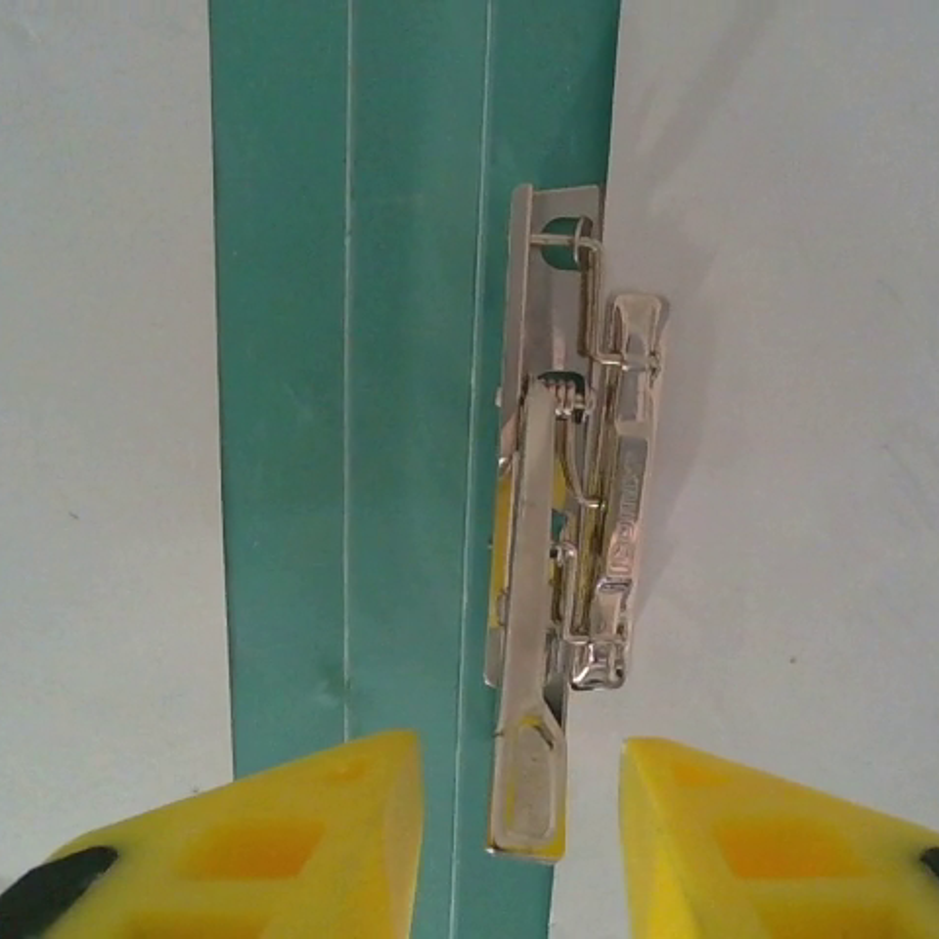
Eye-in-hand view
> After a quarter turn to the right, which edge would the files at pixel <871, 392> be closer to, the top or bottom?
Bottom.
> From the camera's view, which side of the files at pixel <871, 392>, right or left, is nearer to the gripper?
Left.
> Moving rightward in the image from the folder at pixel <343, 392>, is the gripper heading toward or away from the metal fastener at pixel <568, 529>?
Toward.
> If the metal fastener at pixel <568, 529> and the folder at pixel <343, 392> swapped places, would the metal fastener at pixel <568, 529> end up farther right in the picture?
No.
